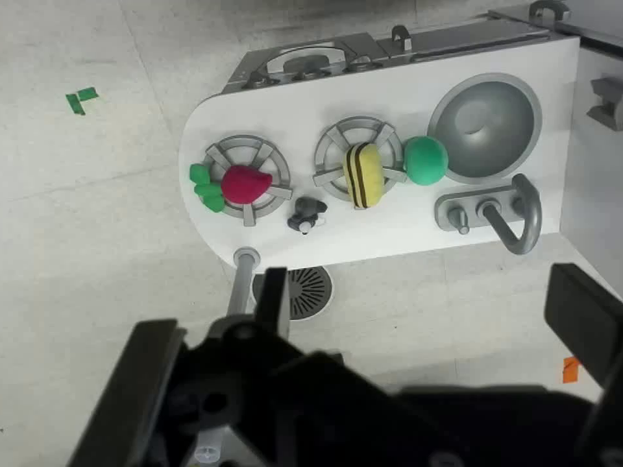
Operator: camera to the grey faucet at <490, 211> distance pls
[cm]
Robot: 70 centimetres
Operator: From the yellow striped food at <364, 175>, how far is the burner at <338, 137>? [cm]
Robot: 7 centimetres
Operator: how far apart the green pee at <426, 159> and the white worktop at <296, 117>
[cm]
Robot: 19 centimetres
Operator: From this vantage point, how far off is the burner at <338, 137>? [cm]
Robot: 66 centimetres
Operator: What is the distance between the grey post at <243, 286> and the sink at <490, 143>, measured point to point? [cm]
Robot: 43 centimetres
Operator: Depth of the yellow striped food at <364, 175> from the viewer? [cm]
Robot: 64 centimetres
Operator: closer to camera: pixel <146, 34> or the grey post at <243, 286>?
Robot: the grey post at <243, 286>
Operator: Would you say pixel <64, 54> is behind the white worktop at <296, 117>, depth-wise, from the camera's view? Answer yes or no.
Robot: yes
